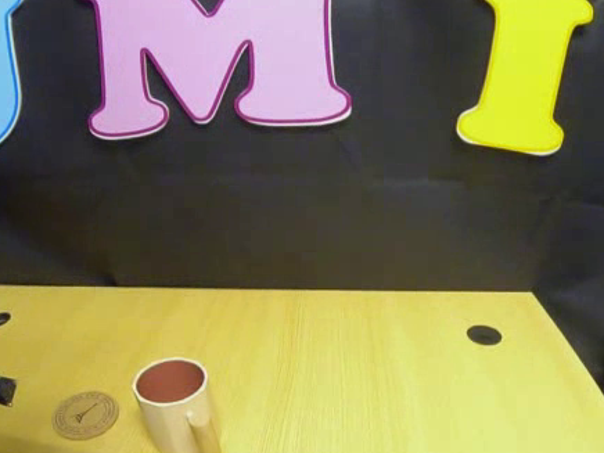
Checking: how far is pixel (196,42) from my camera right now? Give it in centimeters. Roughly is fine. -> roughly 53 cm
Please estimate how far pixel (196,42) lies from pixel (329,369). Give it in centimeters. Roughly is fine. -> roughly 51 cm
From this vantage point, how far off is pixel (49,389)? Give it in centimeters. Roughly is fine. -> roughly 50 cm
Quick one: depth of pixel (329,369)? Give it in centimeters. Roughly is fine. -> roughly 53 cm
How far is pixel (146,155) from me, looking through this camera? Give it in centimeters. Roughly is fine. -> roughly 61 cm
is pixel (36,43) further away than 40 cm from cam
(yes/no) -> yes
